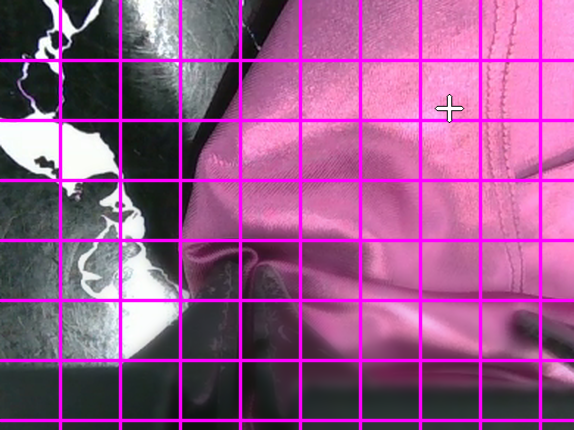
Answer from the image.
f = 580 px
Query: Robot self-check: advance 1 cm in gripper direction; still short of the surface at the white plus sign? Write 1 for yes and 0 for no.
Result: 1
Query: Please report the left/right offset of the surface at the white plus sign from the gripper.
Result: 5.0 cm to the right.
